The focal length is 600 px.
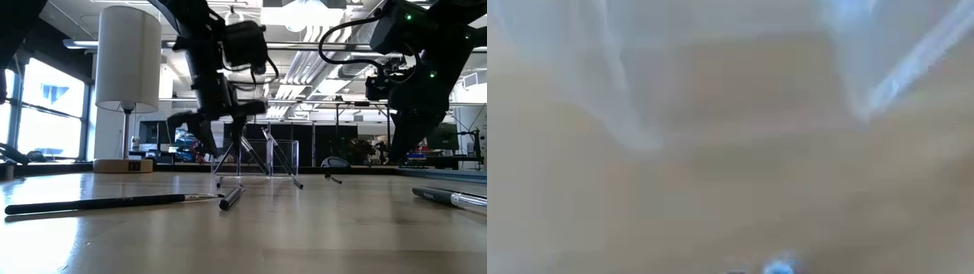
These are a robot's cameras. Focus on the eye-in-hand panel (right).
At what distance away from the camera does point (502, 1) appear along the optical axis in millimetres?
147

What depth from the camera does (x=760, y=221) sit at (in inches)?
5.43

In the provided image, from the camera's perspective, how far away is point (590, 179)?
14.0 cm

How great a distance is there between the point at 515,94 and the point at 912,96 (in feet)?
0.301

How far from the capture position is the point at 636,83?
14.4cm

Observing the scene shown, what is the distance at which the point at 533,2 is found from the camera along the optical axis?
5.79 inches

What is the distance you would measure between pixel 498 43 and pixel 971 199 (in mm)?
116

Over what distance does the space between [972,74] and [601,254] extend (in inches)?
3.85

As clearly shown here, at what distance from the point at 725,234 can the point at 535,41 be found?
0.202 feet

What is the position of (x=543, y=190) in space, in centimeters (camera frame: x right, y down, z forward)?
(-4.1, 1.2, 14.0)

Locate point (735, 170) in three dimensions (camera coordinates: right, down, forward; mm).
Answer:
(2, 8, 140)

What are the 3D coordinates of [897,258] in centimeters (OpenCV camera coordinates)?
(4.0, 2.9, 13.6)

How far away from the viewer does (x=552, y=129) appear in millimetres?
142

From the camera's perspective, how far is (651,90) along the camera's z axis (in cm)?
14.3

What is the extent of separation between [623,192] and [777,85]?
0.043 metres

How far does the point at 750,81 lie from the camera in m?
0.143

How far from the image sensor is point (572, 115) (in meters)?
0.143

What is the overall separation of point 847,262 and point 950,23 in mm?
64
